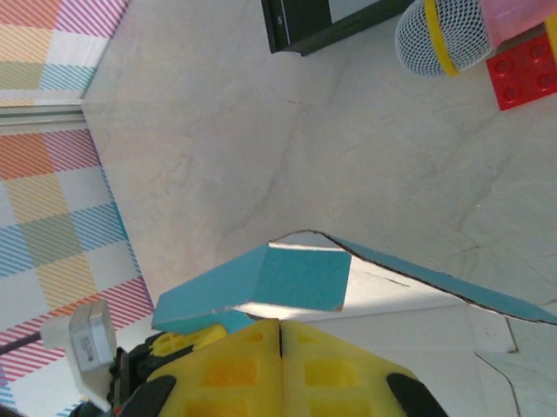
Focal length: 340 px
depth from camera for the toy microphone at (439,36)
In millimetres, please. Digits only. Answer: 184
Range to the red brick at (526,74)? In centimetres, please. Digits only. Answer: 18.6
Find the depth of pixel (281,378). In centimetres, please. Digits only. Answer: 6.3
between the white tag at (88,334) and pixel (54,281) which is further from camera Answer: pixel (54,281)
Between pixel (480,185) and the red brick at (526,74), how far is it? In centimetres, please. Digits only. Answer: 7.5
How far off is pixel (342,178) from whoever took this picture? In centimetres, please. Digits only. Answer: 31.0
